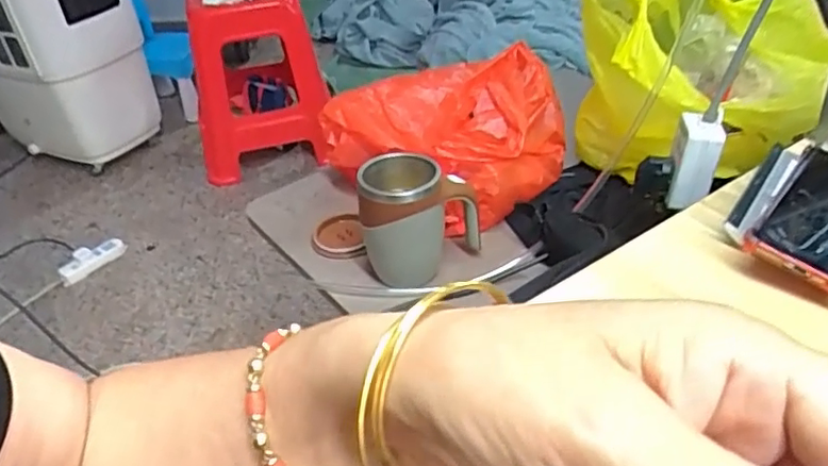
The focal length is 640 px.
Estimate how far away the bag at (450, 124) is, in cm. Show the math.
Edge pixels: (329, 163), (559, 101)
Physical size ~ 31.6 cm
Size in pixels = sqrt((559 - 329)**2 + (163 - 101)**2) = 238 px
Depth = focal length * physical size / size in pixels = 640 * 31.6 / 238 = 85.0 cm
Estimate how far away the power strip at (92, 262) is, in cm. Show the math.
Edge pixels: (60, 276), (120, 239)
Physical size ~ 18.3 cm
Size in pixels = sqrt((120 - 60)**2 + (276 - 239)**2) = 70 px
Depth = focal length * physical size / size in pixels = 640 * 18.3 / 70 = 167.3 cm
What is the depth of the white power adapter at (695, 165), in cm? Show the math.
Edge pixels: (702, 113), (675, 209)
Physical size ~ 10.0 cm
Size in pixels = sqrt((702 - 675)**2 + (209 - 113)**2) = 100 px
Depth = focal length * physical size / size in pixels = 640 * 10.0 / 100 = 64.0 cm
